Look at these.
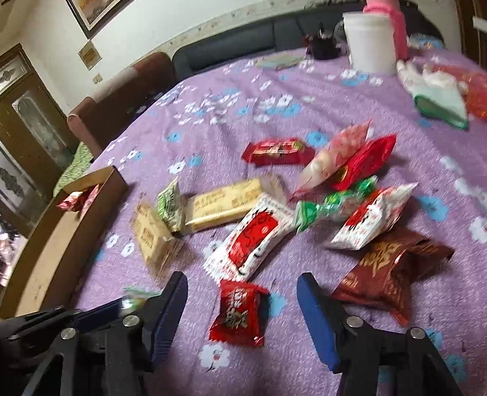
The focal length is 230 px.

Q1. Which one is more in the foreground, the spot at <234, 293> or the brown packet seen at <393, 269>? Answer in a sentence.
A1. Comparing the spot at <234, 293> with the brown packet seen at <393, 269>, the nearer to the camera is the brown packet seen at <393, 269>.

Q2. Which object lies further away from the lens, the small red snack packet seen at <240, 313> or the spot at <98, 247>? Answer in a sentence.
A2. Between the small red snack packet seen at <240, 313> and the spot at <98, 247>, the object deeper in the scene is the spot at <98, 247>.

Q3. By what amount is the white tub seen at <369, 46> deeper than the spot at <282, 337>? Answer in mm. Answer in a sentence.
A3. How much farther the white tub seen at <369, 46> is than the spot at <282, 337> from the camera: 143 mm.

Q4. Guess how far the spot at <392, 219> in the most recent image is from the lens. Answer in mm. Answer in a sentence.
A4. The spot at <392, 219> in the most recent image lies at roughly 118 mm from the camera.

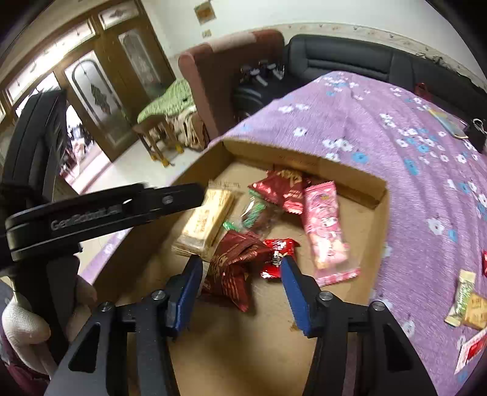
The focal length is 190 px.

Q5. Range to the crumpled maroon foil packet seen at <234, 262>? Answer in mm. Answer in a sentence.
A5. In this image, the depth of the crumpled maroon foil packet seen at <234, 262> is roughly 134 mm.

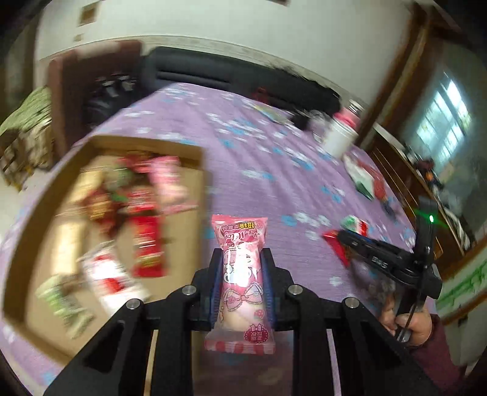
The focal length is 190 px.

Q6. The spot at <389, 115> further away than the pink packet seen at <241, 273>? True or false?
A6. True

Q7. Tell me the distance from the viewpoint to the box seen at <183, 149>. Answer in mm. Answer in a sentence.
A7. In this image, the depth of the box seen at <183, 149> is roughly 267 mm.

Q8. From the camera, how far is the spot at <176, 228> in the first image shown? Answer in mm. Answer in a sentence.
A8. From the lens, the spot at <176, 228> in the first image shown is about 187 mm away.

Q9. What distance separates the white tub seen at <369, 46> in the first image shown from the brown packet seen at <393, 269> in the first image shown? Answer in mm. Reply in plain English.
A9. Straight-line distance, the white tub seen at <369, 46> in the first image shown to the brown packet seen at <393, 269> in the first image shown: 339 mm.

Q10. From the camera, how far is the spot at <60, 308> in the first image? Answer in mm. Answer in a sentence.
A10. The photo places the spot at <60, 308> in the first image at a depth of 122 mm.

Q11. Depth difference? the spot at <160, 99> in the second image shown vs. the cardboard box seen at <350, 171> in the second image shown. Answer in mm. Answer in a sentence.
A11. From the viewpoint, the spot at <160, 99> in the second image shown is farther than the cardboard box seen at <350, 171> in the second image shown by approximately 1855 mm.

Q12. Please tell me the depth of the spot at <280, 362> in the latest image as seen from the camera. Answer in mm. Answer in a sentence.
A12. The z-distance from the camera to the spot at <280, 362> in the latest image is 142 mm.

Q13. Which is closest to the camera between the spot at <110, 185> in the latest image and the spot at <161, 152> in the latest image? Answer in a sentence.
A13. Of the spot at <110, 185> in the latest image and the spot at <161, 152> in the latest image, nearest the camera position is the spot at <110, 185> in the latest image.

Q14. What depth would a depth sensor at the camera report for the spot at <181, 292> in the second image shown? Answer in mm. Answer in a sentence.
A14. Seen from the camera, the spot at <181, 292> in the second image shown lies at a depth of 78 mm.

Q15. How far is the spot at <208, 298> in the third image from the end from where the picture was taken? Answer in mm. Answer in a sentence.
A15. From where the picture was taken, the spot at <208, 298> in the third image from the end is about 145 mm away.

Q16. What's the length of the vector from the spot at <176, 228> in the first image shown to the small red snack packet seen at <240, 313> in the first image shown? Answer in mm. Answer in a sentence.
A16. The small red snack packet seen at <240, 313> in the first image shown lies at a distance from the spot at <176, 228> in the first image shown of about 96 mm.

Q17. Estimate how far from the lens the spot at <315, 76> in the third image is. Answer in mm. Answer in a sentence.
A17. The estimated depth of the spot at <315, 76> in the third image from the camera is 1358 mm.

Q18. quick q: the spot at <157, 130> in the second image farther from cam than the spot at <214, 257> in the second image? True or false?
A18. True

